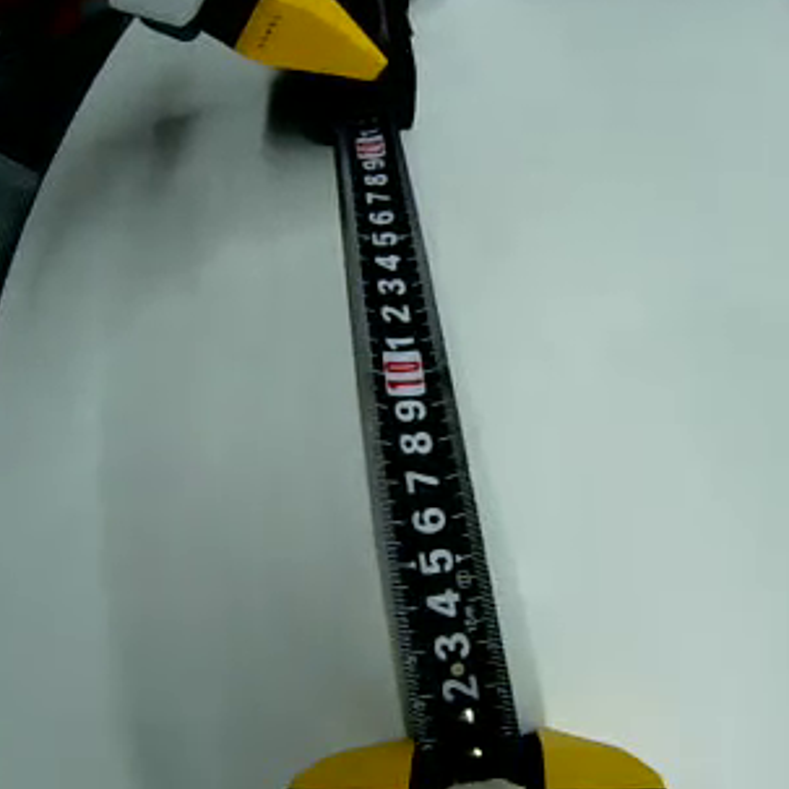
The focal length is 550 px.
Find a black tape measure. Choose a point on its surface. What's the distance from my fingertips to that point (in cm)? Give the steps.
Where the fingertips would meet: at (493, 715), depth ≈ 12.5 cm
Black tape measure: at (451, 657), depth ≈ 11.3 cm
Ahead = object depth − fingertip depth = 11.3 − 12.5 = -1.2 cm
Right of the fingertips ≈ -0.9 cm
Down from the fingertips ≈ -2.0 cm
Total distance = √(ahead² + right² + down²) = √((-1.2)² + (-0.9)² + (-2.0)²) = 2.5 cm
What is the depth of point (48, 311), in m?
0.173
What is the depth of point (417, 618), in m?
0.116
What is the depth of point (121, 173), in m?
0.195
